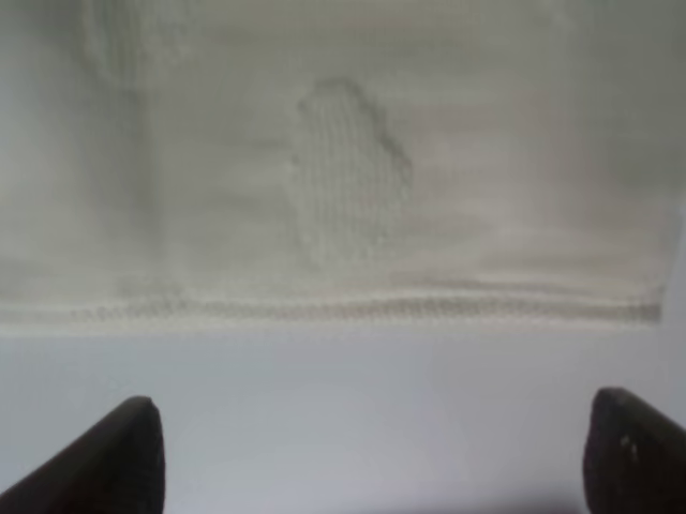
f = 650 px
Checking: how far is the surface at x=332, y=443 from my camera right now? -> Roughly 18.2 centimeters from the viewpoint.
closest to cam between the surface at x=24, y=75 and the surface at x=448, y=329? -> The surface at x=24, y=75 is closer.
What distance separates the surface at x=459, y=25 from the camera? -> It's 13.7 centimeters away.
